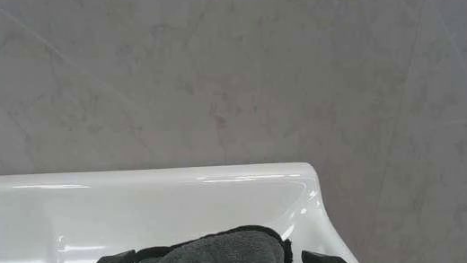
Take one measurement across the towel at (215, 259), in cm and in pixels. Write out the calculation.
Actual size: about 9.7 cm
Edges: (145, 259), (285, 259)
Apparent size = 285 - 145 = 140 px
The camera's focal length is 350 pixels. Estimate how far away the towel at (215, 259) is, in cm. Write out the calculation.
Distance from the camera = focal length * actual size / apparent size = 350 * 9.7 / 140 = 24.2 cm
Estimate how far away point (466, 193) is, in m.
0.35
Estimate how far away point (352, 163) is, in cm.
32.2
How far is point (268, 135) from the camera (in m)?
0.30
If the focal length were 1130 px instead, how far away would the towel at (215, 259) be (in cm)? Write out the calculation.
Distance from the camera = focal length * actual size / apparent size = 1130 * 9.7 / 140 = 78.3 cm
